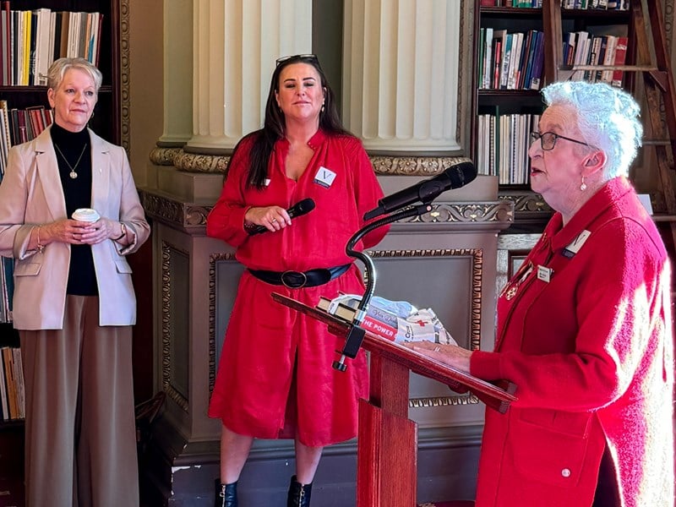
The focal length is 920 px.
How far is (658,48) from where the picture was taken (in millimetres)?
4262

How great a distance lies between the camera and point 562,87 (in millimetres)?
2041

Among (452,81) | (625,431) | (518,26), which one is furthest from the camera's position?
(518,26)

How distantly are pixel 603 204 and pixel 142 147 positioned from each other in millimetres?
2618

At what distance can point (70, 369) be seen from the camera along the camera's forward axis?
3.04 metres

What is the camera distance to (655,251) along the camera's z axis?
1863mm

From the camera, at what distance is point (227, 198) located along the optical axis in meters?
3.10

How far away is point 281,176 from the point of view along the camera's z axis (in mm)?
3029

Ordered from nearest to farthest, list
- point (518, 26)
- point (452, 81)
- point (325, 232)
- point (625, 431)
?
1. point (625, 431)
2. point (325, 232)
3. point (452, 81)
4. point (518, 26)

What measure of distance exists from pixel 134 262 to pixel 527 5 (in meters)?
2.25

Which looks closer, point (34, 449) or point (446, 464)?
point (34, 449)

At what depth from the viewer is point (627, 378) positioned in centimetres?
179

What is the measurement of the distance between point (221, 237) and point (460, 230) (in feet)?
3.41

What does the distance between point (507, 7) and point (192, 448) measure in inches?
101

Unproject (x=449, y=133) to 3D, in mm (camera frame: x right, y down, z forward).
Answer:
(447, -485, 3691)

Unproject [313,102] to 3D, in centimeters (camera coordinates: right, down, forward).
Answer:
(-8, -49, 300)

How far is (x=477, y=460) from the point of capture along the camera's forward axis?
3.73 meters

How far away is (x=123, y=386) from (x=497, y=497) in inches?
62.0

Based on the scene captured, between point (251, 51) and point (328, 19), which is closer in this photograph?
point (251, 51)

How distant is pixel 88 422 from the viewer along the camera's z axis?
123 inches

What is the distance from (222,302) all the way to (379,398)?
165 centimetres

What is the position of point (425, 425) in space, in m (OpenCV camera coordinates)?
(0.35, 0.70, 3.72)

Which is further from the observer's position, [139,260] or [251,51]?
[139,260]
